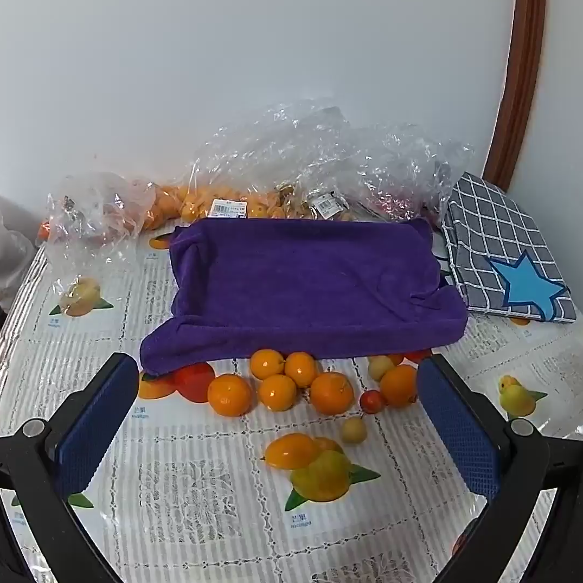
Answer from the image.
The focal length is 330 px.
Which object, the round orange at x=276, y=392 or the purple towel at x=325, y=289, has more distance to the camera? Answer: the purple towel
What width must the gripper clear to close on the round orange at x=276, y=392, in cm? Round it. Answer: 4 cm
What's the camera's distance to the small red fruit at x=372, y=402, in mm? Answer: 286 mm
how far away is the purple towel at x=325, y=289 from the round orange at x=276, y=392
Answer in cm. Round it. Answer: 17 cm
